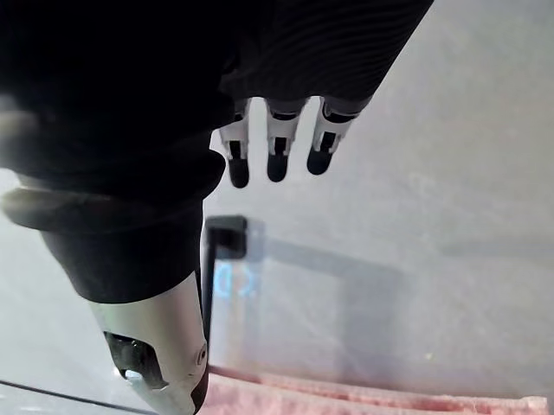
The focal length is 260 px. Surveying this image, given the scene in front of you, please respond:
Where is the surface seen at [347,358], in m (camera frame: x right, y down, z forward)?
(0.100, 0.181, 0.328)

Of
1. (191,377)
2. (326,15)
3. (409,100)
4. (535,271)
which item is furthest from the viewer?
(409,100)

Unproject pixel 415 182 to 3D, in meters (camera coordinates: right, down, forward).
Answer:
(0.188, -0.042, 0.333)

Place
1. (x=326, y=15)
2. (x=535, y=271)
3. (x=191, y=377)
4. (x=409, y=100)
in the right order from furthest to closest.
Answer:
1. (x=409, y=100)
2. (x=535, y=271)
3. (x=191, y=377)
4. (x=326, y=15)

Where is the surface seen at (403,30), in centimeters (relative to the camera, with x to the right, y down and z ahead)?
(3.5, -4.7, 6.6)

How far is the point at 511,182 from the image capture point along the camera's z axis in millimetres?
301

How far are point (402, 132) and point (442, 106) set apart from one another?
0.056m

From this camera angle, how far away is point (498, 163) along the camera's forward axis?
30.8 centimetres

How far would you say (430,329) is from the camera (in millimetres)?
305

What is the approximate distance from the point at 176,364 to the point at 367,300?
0.955 ft

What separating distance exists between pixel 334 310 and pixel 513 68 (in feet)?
1.237

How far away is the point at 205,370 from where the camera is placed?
0.359ft

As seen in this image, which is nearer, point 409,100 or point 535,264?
point 535,264

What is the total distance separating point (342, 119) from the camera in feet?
0.401

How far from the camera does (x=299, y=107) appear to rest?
0.108 m

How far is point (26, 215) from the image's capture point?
0.051 meters

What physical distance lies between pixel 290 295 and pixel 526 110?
37.1 centimetres

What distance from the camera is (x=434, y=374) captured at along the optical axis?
0.297 metres

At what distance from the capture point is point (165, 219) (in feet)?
0.207

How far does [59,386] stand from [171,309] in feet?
1.789

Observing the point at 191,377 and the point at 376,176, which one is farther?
the point at 376,176

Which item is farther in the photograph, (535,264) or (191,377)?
(535,264)

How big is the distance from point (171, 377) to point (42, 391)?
556 mm
